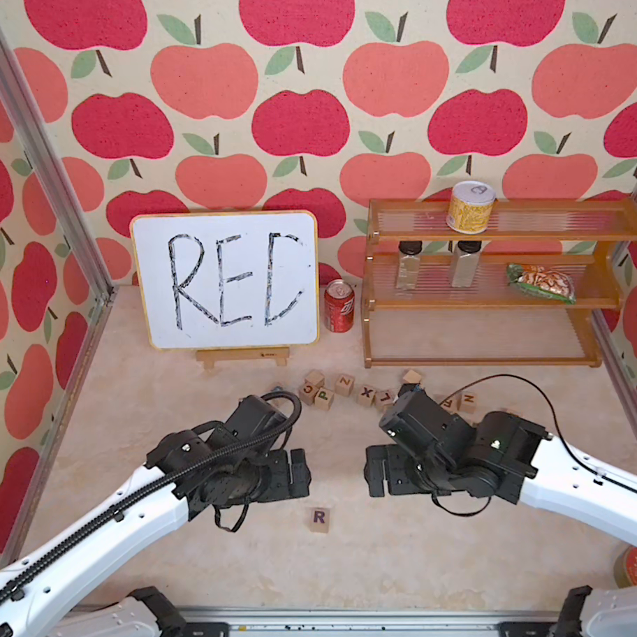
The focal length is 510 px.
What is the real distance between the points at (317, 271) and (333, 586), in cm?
55.5
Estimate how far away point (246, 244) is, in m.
0.96
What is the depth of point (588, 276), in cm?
108.2
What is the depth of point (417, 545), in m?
0.85
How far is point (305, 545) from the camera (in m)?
0.86
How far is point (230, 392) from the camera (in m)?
1.05
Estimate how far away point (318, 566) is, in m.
0.83
